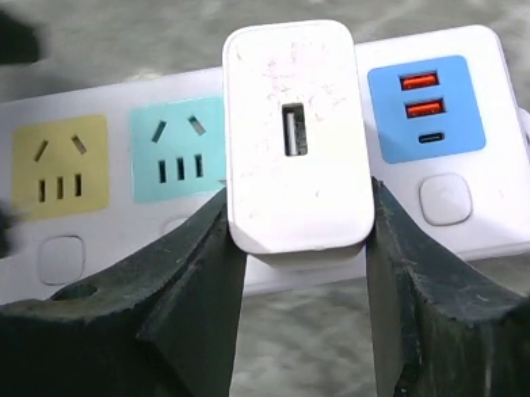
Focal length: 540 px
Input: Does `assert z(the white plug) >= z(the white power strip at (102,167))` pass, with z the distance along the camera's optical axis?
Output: no
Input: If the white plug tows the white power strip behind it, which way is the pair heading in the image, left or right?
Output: right
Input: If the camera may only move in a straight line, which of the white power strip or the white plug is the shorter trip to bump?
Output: the white plug
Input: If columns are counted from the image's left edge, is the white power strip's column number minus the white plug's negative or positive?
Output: negative
